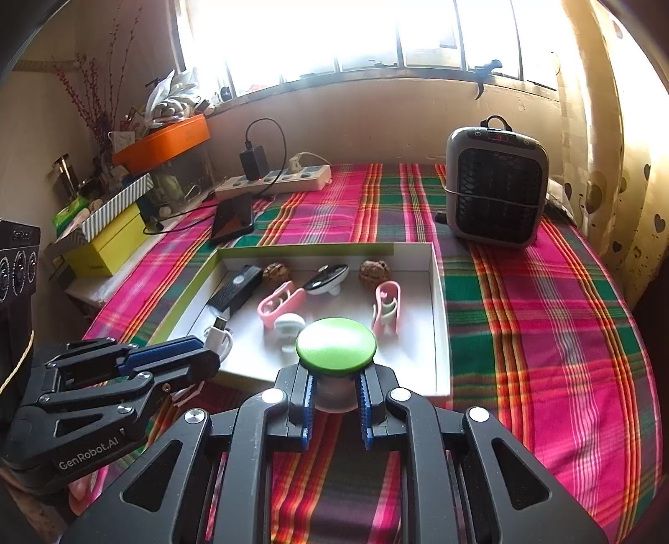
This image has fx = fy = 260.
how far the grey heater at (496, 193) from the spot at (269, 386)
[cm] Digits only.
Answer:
27.3
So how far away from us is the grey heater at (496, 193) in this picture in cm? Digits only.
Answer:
21.8
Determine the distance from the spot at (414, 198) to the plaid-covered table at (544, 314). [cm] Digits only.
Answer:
26.3
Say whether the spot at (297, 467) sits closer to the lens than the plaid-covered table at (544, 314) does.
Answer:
Yes
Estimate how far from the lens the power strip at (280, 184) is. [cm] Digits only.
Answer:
46.2
